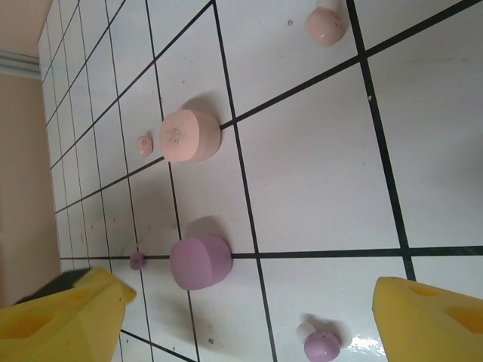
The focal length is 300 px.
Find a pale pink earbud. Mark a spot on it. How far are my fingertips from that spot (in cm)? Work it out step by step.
Where the fingertips would meet: at (247, 294), depth ≈ 9.3 cm
Pale pink earbud: at (324, 26), depth ≈ 15.4 cm
Forward = object depth − fingertip depth = 15.4 − 9.3 = 6.1 cm
Right of the fingertips ≈ 4.1 cm
Down from the fingertips ≈ -11.6 cm
Distance = √(forward² + right² + down²) = √(6.1² + 4.1² + (-11.6)²) = 13.7 cm
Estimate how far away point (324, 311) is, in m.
0.175
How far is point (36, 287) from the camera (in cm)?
66.1
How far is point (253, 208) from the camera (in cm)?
21.3
